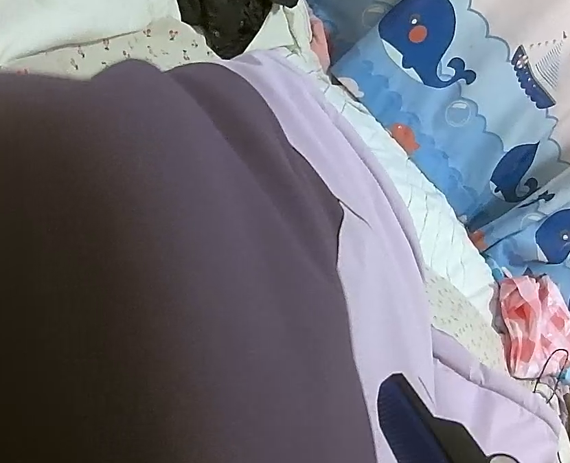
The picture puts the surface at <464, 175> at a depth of 109.3 cm.
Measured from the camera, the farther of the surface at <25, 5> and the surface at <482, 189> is the surface at <482, 189>.
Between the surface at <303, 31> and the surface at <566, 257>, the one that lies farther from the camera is the surface at <566, 257>.
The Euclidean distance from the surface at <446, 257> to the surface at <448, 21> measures 58.0 cm.
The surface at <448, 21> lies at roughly 90.5 cm from the camera.
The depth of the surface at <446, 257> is 84.3 cm.
